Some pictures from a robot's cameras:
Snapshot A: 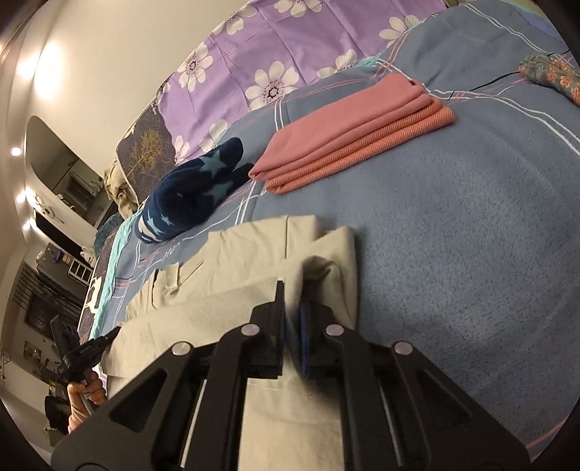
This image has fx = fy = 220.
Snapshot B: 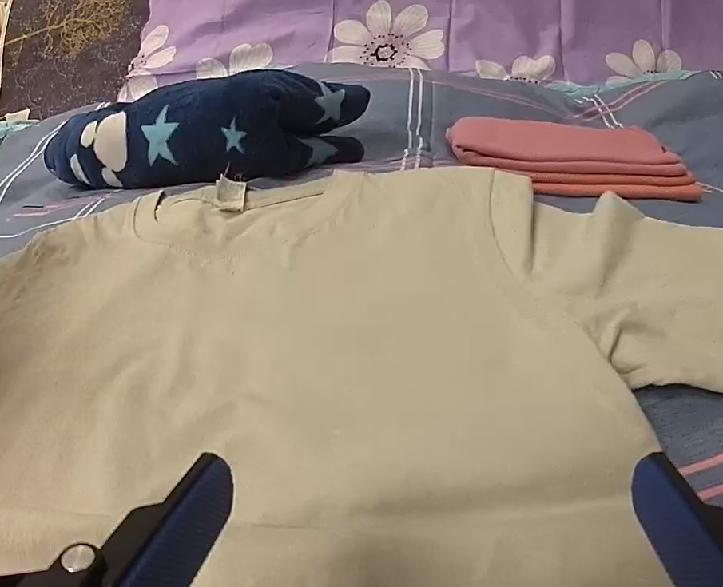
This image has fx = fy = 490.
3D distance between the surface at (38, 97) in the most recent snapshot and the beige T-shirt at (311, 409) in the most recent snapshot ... 50.3 inches.
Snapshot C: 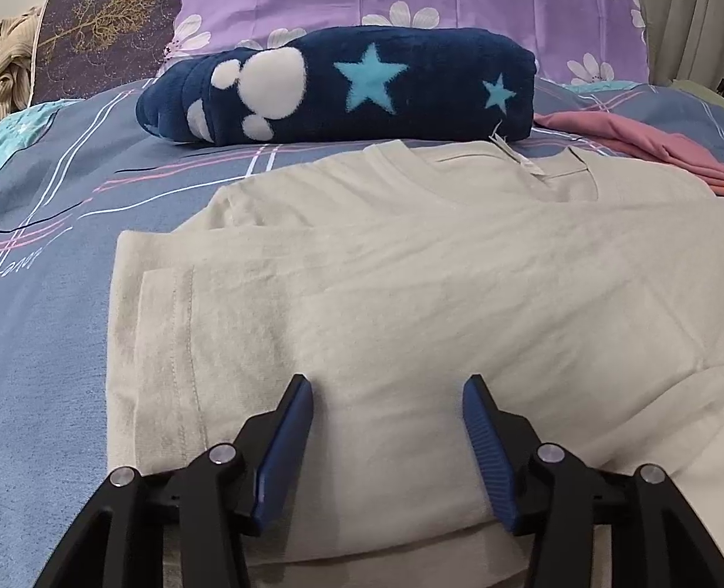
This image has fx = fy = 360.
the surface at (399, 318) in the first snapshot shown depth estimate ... 3.7 inches.
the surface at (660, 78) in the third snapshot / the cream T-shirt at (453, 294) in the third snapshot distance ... 60.1 inches.
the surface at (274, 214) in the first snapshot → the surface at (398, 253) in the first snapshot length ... 4.9 inches.
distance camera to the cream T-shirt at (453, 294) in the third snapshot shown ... 5.4 inches.
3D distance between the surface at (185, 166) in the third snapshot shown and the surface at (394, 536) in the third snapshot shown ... 10.8 inches.
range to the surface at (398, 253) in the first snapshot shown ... 4.4 inches.
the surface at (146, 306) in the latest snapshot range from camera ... 5.0 inches.
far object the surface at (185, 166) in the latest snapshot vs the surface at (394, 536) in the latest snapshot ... The surface at (185, 166) in the latest snapshot.
